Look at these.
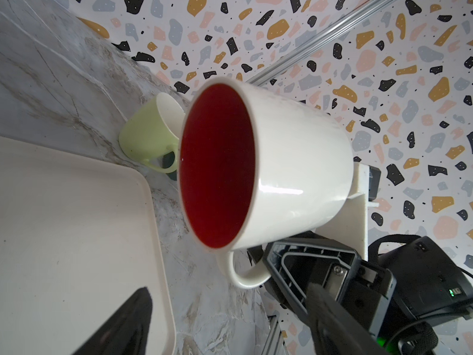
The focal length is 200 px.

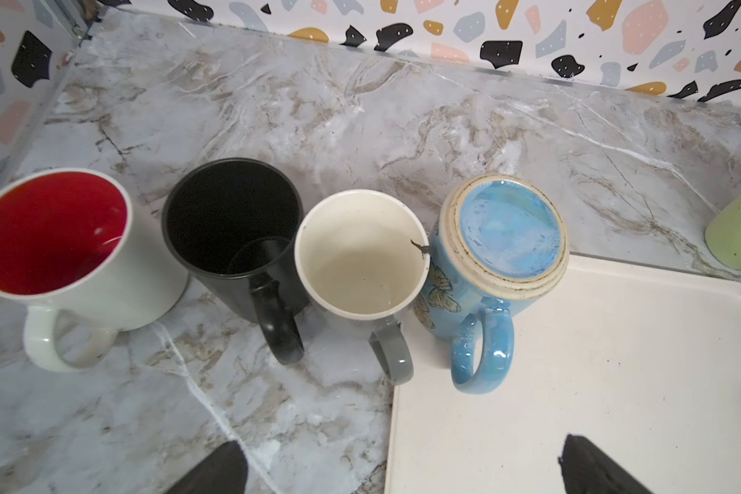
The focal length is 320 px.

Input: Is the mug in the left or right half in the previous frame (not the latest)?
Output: Left
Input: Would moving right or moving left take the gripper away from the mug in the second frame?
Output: Left
